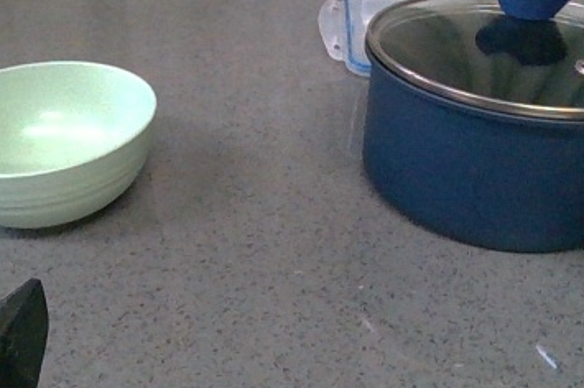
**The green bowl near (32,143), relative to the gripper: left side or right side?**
Pretty sure it's left.

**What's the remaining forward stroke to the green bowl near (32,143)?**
0.292 meters more.

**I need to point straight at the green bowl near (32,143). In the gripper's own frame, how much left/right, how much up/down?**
The gripper should go 0.150 meters left and 0.138 meters down.

